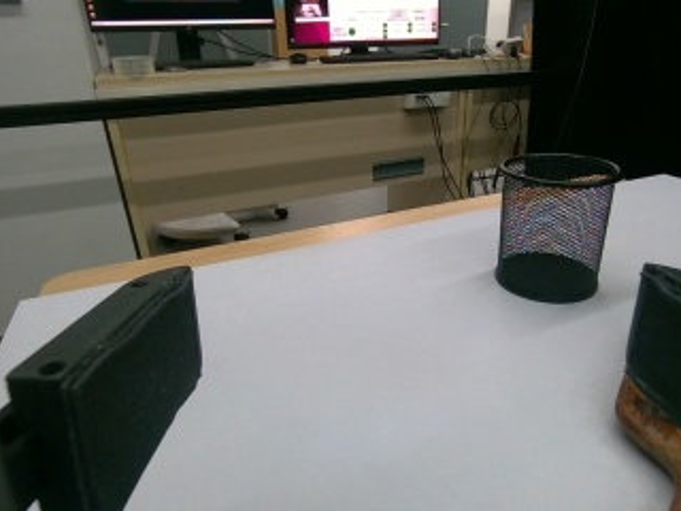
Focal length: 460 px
depth to point (167, 414) ... 0.081 metres
point (541, 228) depth ... 0.335 metres
point (122, 363) camera distance ... 0.068 metres
